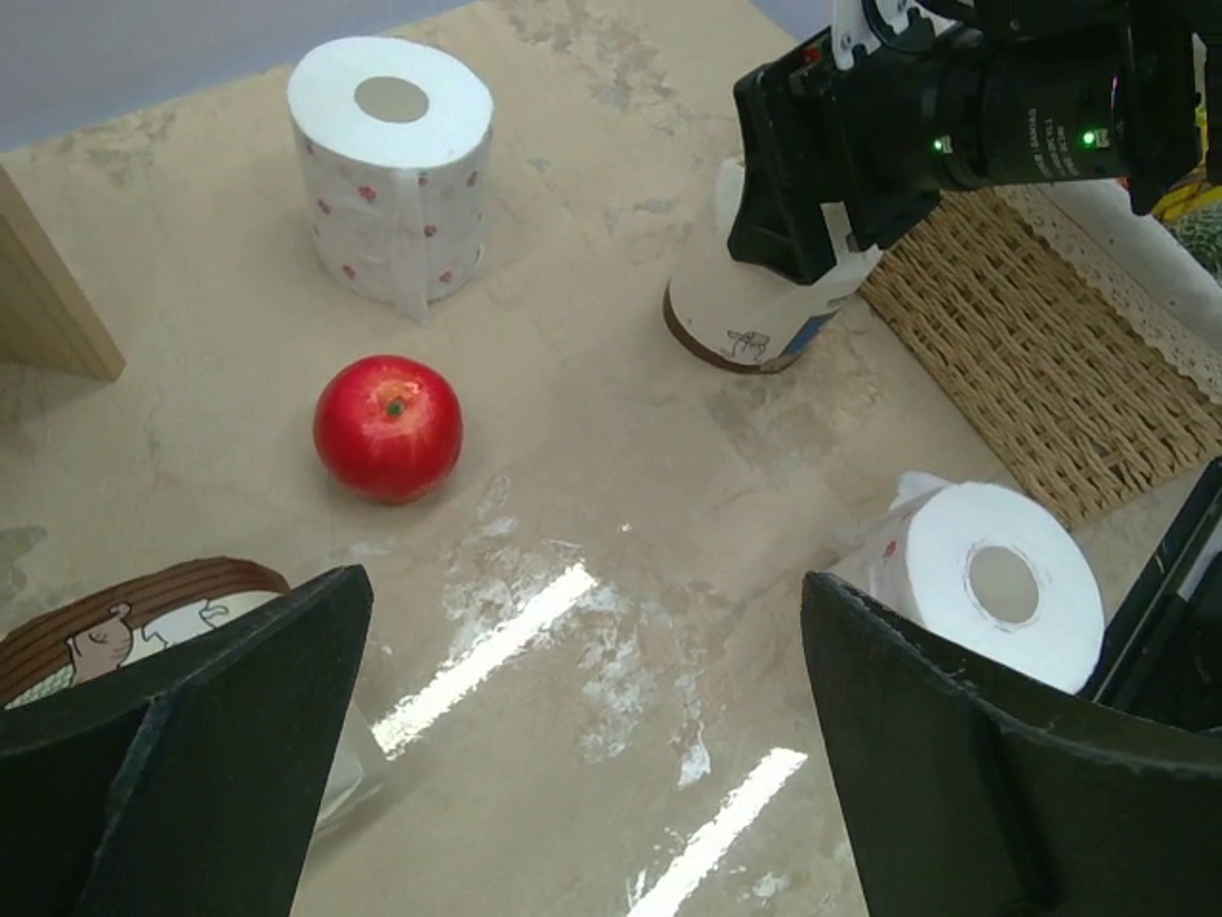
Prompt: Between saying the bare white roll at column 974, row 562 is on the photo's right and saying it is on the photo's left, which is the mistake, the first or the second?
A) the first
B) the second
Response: B) the second

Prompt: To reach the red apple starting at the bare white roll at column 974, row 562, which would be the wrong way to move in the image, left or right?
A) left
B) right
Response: B) right

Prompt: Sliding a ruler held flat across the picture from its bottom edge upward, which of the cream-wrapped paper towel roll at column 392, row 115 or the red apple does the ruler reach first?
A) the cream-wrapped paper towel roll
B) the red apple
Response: B) the red apple

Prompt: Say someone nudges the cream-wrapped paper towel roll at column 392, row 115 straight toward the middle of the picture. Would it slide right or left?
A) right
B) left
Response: A) right

